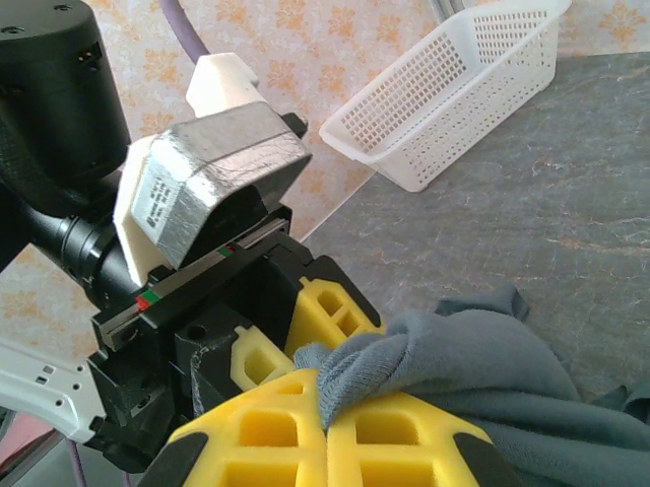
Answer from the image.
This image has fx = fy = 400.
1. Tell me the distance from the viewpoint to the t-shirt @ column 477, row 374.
0.088 meters
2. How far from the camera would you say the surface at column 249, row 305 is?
0.171 meters
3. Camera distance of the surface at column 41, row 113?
0.139 meters
